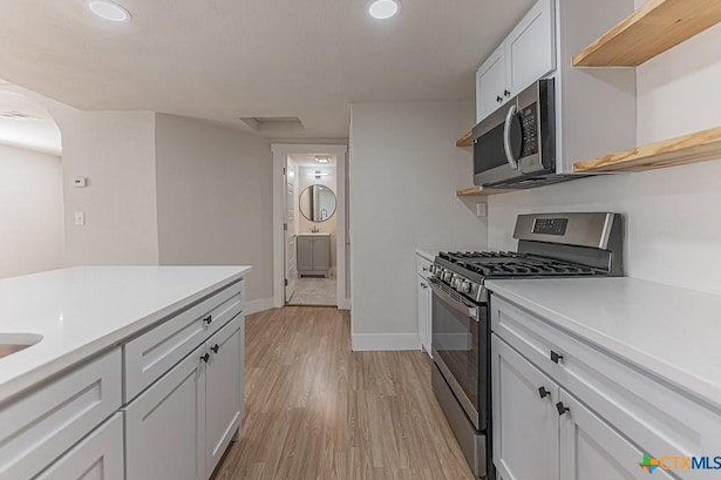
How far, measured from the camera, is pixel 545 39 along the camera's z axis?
159 centimetres

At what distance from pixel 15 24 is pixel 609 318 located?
9.86ft

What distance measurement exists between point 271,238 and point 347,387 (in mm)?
2718

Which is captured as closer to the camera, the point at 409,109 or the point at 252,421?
the point at 252,421

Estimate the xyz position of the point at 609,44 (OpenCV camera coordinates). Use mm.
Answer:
(885, -698, 1270)

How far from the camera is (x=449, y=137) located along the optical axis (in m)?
3.24

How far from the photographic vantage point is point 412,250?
3.28 metres

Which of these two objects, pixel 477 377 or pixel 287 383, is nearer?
pixel 477 377

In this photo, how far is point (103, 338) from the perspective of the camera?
833 mm

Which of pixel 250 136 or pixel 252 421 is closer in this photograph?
pixel 252 421

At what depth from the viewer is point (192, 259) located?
3940mm

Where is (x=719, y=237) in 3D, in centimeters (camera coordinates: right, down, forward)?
(115, -1, 114)

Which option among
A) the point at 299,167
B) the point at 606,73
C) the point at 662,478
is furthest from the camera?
the point at 299,167

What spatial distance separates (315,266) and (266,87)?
4.62 meters

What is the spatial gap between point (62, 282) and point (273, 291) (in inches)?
130

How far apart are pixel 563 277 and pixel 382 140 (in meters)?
2.14

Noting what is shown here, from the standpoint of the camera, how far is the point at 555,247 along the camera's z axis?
1899 millimetres

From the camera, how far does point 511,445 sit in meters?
1.37

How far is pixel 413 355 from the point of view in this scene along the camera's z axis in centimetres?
315

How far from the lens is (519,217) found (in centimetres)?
231

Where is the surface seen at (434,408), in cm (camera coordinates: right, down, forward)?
(46, 104, 222)

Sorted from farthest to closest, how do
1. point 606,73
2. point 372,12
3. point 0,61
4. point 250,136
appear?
point 250,136, point 0,61, point 372,12, point 606,73

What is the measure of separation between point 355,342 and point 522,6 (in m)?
2.70
